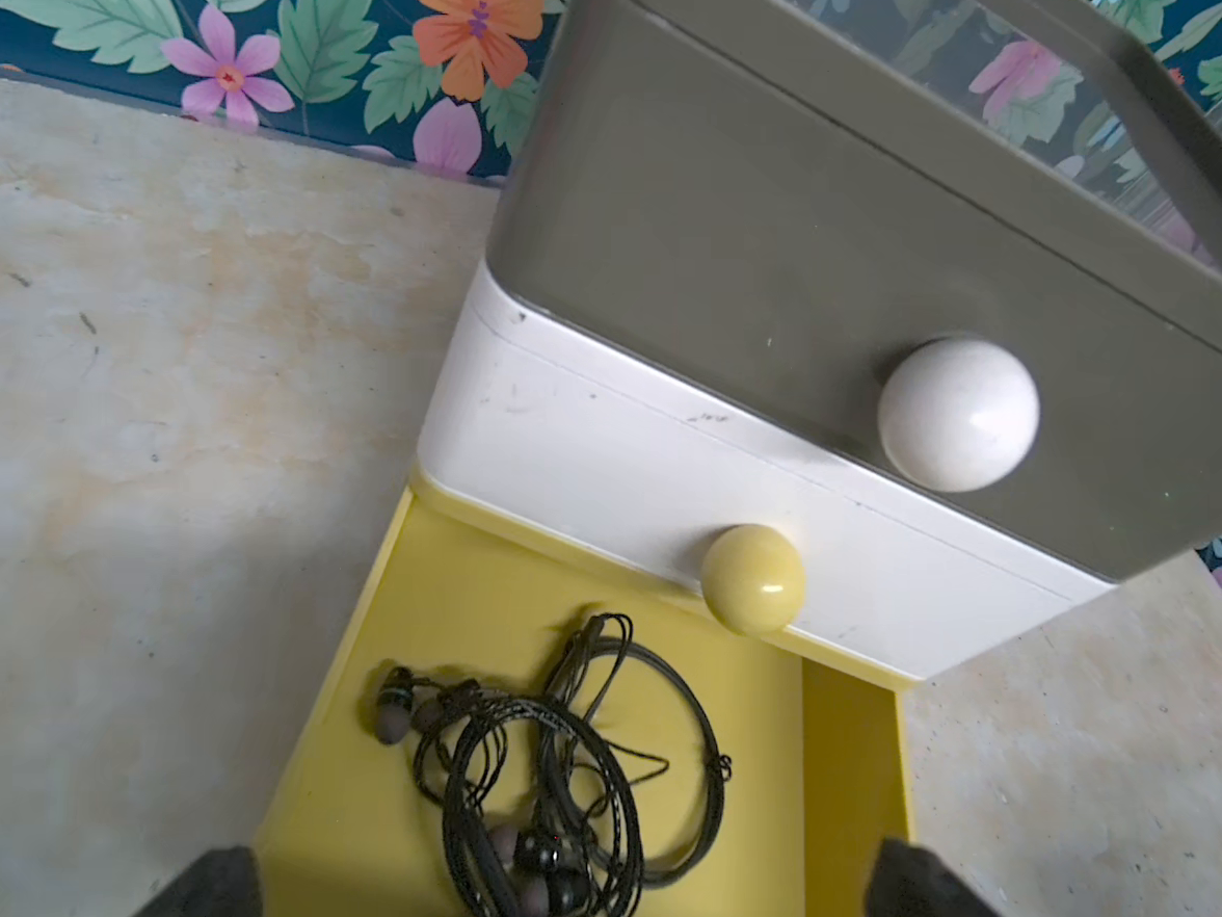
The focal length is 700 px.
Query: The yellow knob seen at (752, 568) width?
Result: 2.7 cm
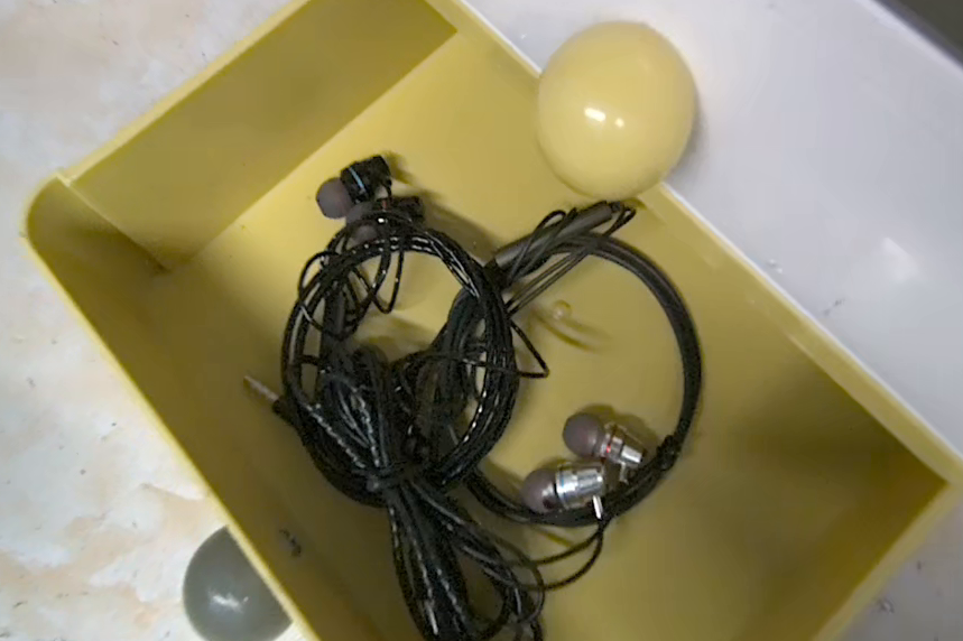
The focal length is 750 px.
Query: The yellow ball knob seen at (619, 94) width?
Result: 2.6 cm
